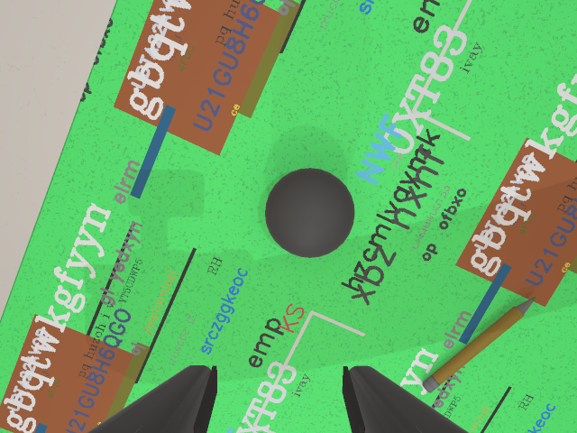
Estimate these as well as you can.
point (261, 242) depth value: 346 mm.
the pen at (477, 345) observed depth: 356 mm.
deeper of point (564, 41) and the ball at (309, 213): Point (564, 41).
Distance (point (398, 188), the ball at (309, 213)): 102 mm.
